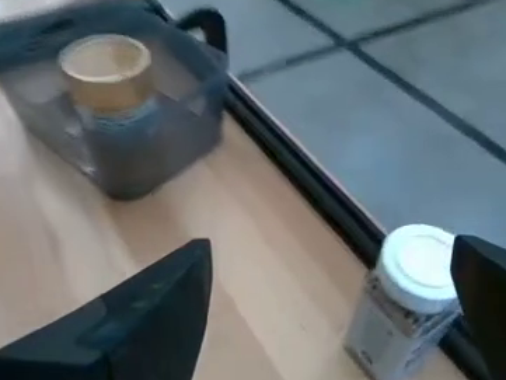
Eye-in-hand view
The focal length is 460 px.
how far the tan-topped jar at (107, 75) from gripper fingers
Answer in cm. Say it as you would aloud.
twenty-six centimetres
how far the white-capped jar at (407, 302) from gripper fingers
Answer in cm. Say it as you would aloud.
thirteen centimetres
